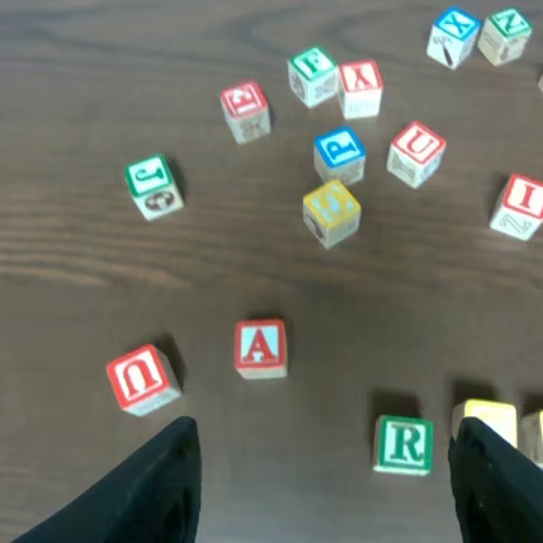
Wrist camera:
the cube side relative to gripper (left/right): left
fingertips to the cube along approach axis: 6.9 inches
